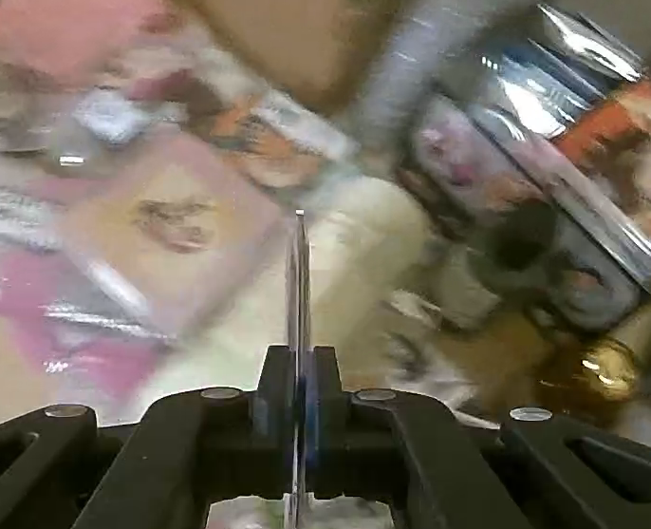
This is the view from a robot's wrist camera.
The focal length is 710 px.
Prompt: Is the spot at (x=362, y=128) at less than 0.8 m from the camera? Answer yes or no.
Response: yes

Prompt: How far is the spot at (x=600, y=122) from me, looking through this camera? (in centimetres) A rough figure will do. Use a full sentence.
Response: From the lens, the spot at (x=600, y=122) is about 34 cm away.

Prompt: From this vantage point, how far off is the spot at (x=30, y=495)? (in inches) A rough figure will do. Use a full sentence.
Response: The spot at (x=30, y=495) has a depth from the camera of 3 in.

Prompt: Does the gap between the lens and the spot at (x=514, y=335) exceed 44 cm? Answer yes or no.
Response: no

